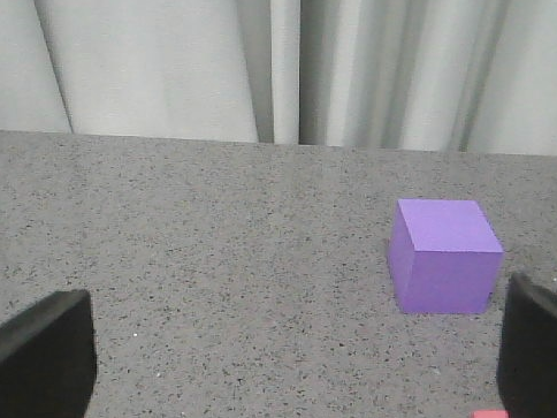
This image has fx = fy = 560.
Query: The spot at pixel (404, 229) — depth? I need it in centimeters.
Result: 40.5 centimeters from the camera.
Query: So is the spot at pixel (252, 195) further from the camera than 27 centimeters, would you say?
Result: Yes.
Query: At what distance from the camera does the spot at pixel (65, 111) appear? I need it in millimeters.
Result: About 595 millimeters.
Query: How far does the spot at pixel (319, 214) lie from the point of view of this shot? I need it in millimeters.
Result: The depth is 507 millimeters.
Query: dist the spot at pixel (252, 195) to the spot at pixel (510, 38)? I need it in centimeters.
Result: About 31.2 centimeters.
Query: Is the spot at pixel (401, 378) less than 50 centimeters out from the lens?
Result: Yes.
